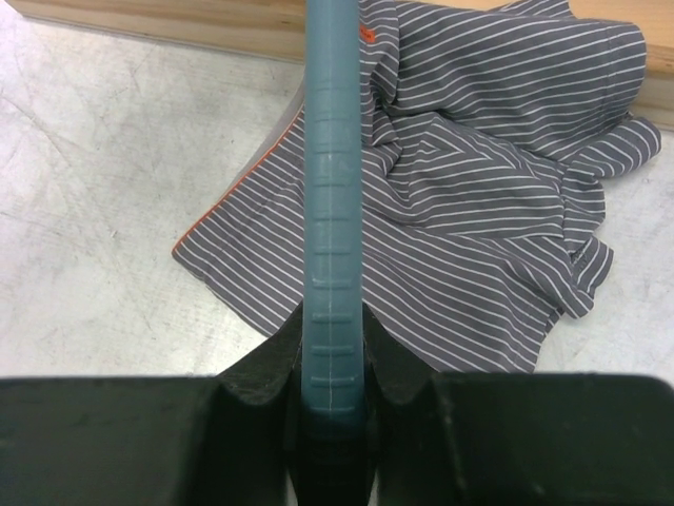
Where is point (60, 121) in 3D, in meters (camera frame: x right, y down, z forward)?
(-0.216, -0.102, 0.323)

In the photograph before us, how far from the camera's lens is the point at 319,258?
0.070 metres

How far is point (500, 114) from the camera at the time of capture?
0.256 metres

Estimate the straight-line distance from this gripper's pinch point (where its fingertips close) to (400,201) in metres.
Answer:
0.128

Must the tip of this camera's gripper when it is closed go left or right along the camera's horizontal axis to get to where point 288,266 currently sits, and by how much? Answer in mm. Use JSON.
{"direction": "left", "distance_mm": 27}

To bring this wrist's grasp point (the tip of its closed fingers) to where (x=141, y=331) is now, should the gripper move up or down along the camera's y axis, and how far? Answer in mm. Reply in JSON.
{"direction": "down", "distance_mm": 35}

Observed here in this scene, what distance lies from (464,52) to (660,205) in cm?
15.4

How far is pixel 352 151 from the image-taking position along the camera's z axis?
71 mm

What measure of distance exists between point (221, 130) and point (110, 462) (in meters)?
0.300

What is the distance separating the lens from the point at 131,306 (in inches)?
11.03

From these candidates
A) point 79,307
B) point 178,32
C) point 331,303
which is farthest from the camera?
point 178,32

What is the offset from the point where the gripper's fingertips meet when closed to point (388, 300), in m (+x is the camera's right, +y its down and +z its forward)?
(0.034, 0.010, 0.095)

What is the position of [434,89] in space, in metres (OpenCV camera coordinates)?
(0.062, -0.101, 0.256)

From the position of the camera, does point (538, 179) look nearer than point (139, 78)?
Yes

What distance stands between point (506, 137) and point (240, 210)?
0.577ft

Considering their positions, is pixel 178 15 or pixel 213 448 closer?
pixel 213 448

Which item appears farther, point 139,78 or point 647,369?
point 139,78

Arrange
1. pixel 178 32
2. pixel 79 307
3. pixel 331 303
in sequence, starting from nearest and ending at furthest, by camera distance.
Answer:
pixel 331 303, pixel 79 307, pixel 178 32

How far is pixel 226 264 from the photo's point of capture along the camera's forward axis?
0.881 ft

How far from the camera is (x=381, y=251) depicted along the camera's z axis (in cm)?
25.7

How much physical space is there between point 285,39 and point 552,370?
0.273 metres

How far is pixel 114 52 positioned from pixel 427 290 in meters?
0.309

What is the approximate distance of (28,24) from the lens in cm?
34.9

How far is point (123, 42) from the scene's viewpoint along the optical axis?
0.333 metres

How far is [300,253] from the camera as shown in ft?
0.876

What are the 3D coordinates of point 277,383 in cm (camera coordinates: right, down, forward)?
(-1.1, 2.4, 7.6)

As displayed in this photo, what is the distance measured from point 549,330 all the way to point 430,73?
6.61 inches
